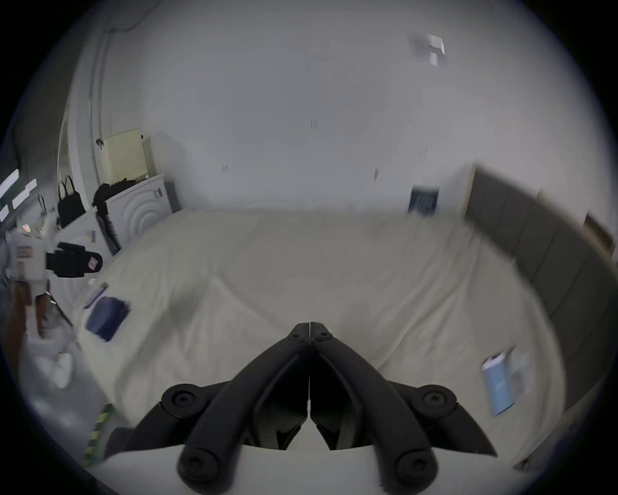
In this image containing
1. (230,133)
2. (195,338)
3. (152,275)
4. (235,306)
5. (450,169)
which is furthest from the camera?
(230,133)

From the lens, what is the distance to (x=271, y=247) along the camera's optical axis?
760mm

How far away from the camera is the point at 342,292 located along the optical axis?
0.534 metres

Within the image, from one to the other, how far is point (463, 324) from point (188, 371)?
2.386ft

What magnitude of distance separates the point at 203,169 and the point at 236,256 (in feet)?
2.917

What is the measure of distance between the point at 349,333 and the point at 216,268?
1.653ft

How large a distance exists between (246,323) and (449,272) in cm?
74.4

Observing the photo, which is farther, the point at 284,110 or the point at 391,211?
the point at 391,211

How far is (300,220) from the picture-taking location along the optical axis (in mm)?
1013

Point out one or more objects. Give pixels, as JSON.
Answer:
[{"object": "grey headboard", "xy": [549, 253]}, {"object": "light blue booklet", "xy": [501, 381]}]

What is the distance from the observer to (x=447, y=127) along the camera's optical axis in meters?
0.704

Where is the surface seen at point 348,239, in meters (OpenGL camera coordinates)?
(0.181, 0.039, -0.834)

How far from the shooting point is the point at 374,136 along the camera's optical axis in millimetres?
850

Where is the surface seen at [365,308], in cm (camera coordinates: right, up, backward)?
(15.7, -16.9, -47.8)

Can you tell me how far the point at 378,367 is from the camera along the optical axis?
328mm

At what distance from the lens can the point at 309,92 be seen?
2.569 ft

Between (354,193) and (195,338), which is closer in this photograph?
(195,338)

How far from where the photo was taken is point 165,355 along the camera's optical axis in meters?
0.305
